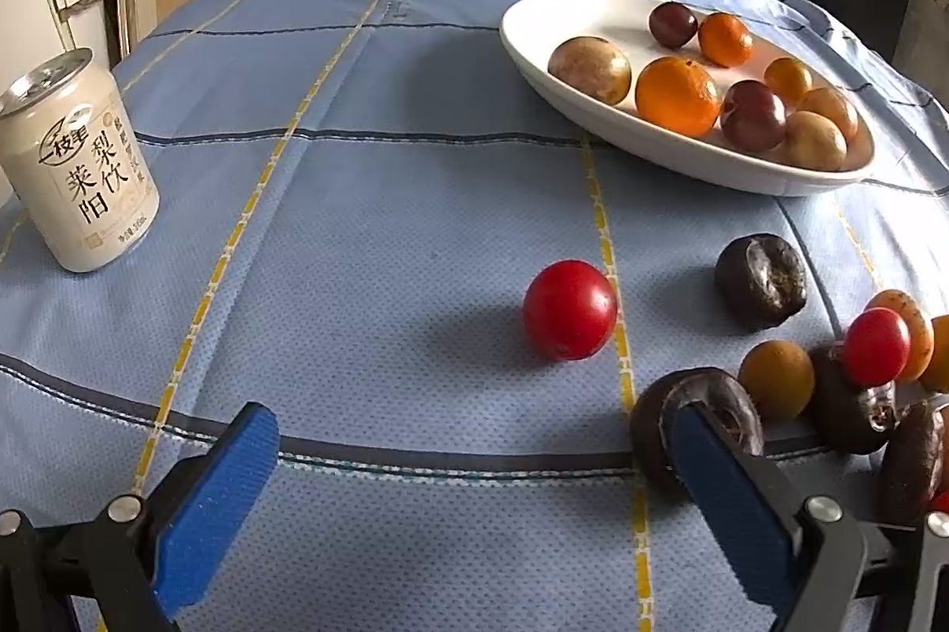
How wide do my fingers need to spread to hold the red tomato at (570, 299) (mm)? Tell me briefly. Edge to edge, the red tomato at (570, 299) spans 30 millimetres.
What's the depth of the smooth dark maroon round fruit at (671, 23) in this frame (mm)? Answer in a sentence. From the lens, the smooth dark maroon round fruit at (671, 23) is about 317 millimetres away.
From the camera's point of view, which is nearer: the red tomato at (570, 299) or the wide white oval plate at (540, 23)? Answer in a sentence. Of the red tomato at (570, 299) and the wide white oval plate at (540, 23), the lower depth value goes to the red tomato.
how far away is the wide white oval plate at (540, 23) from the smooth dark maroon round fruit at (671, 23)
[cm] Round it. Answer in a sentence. As the crow flies, the smooth dark maroon round fruit at (671, 23) to the wide white oval plate at (540, 23) is 11 centimetres.
